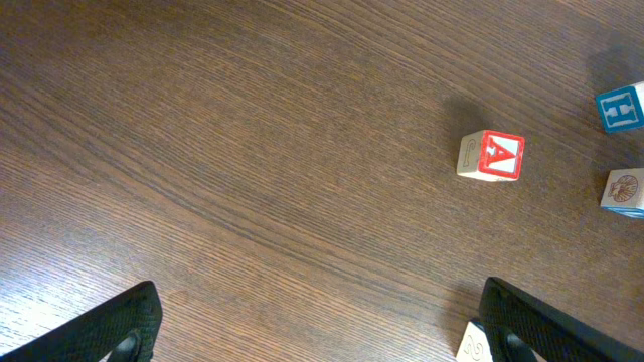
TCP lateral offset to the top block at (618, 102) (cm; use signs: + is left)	-22.1
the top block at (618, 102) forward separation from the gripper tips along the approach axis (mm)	173
